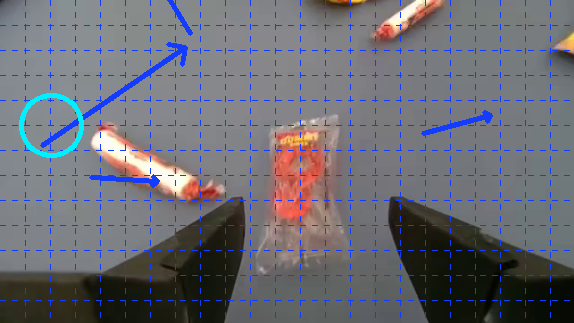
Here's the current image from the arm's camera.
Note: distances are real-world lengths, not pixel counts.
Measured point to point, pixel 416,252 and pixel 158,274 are 71 mm apart.
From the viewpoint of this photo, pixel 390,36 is 194 mm away.
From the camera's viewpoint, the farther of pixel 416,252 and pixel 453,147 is pixel 453,147.
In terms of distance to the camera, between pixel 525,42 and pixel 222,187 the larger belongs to pixel 525,42.
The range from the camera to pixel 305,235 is 129 mm.
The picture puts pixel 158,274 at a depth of 56 mm.
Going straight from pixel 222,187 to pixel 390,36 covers 149 mm.
